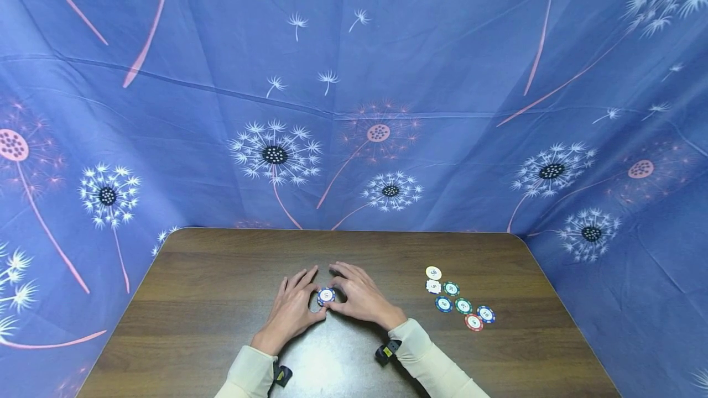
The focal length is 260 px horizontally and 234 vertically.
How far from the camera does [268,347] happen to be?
44.1 cm

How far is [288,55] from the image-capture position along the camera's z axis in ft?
1.23

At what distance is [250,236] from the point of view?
70.8 centimetres

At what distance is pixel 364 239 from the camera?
727 mm

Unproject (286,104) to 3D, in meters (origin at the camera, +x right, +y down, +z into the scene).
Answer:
(-0.102, -0.177, 0.433)

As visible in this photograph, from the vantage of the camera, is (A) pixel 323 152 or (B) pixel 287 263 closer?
(A) pixel 323 152

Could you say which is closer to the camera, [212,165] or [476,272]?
[212,165]

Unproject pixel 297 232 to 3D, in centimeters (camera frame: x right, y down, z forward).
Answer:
(-14.1, 10.5, 72.8)

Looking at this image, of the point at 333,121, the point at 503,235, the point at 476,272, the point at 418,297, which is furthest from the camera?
the point at 503,235

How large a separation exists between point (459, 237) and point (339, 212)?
382mm

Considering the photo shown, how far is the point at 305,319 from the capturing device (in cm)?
50.0

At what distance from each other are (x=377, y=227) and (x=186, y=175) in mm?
490

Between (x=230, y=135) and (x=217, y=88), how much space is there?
3.73 inches

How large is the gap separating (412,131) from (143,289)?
27.07 inches

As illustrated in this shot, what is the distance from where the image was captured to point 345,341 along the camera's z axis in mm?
535

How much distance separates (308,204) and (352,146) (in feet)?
0.72

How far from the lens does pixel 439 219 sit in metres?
0.72

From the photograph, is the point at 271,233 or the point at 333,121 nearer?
the point at 333,121

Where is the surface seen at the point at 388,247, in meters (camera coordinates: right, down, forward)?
(0.115, 0.148, 0.715)

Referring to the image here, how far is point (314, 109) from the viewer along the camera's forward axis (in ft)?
1.44

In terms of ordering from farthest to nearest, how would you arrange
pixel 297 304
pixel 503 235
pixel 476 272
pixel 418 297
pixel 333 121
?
pixel 503 235
pixel 476 272
pixel 418 297
pixel 297 304
pixel 333 121

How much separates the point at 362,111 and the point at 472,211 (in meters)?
0.46

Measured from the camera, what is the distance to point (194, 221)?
0.69 m
